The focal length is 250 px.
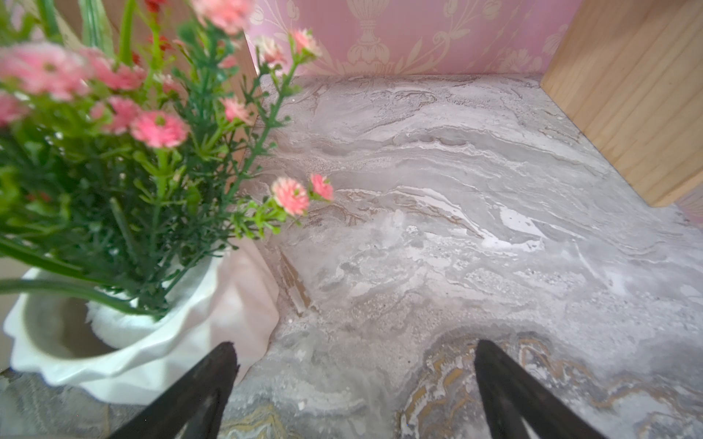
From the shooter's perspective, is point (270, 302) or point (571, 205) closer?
point (270, 302)

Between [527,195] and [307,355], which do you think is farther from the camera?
[527,195]

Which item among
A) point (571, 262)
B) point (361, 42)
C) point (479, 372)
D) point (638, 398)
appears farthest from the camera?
point (361, 42)

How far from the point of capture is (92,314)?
0.11 m

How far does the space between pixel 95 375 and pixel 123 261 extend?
1.59 inches

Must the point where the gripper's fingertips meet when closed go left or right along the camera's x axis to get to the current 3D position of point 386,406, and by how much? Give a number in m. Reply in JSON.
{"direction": "right", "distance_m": 0.019}

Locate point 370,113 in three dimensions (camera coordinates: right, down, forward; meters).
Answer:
(0.023, -0.118, 0.307)

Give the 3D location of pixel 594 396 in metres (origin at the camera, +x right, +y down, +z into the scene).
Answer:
(0.136, 0.095, 0.138)

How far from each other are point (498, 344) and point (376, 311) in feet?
0.26

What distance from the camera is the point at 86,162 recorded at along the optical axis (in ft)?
0.20

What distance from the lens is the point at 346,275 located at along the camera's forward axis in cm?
18.5

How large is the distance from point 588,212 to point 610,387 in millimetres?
129

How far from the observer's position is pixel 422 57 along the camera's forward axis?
0.38m

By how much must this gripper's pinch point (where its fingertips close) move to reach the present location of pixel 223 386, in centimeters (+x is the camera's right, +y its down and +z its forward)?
(-4.7, 0.7, -0.6)

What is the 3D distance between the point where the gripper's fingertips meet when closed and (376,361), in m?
0.07

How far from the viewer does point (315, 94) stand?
0.34 metres

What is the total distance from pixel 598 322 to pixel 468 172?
0.460ft

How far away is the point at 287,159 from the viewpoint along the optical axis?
0.860 feet

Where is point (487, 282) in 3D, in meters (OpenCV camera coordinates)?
(0.098, 0.045, 0.178)

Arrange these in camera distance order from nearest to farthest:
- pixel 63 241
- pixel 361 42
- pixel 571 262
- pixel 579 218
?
pixel 63 241 → pixel 571 262 → pixel 579 218 → pixel 361 42

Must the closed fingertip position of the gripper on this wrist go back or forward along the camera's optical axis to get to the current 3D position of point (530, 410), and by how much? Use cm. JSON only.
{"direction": "back", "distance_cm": 2.9}

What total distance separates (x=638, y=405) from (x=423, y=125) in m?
0.26

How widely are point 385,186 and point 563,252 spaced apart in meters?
0.15

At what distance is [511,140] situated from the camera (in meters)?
0.27

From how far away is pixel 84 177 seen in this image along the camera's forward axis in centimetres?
6.4

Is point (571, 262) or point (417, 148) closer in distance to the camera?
point (571, 262)

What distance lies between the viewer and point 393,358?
15.2cm
